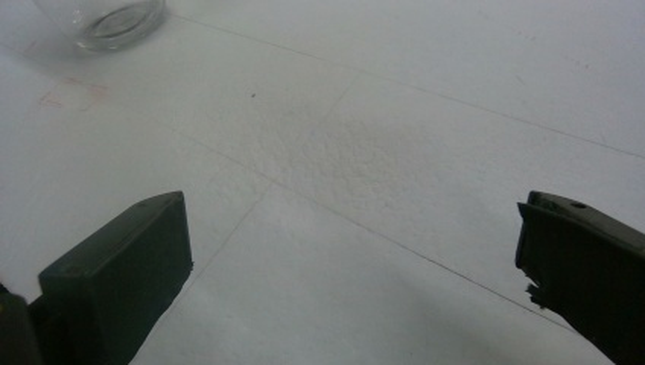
What's the distance from my viewpoint to the surface at <61, 88> (metres)?
approximately 0.24 meters
If you stretched a string from the surface at <101, 218> straight to the surface at <466, 99>, how long would it be (metres)?
approximately 0.21 meters
Depth estimate for the surface at <136, 166>, please. Give it in metres.
approximately 0.19 meters
How far into the scene is the surface at <32, 98>, counting from the camera (metres)?
approximately 0.23 meters
Tell me whether the surface at <355, 61> is closer to the camera than the surface at <101, 218>. Answer yes or no.
no
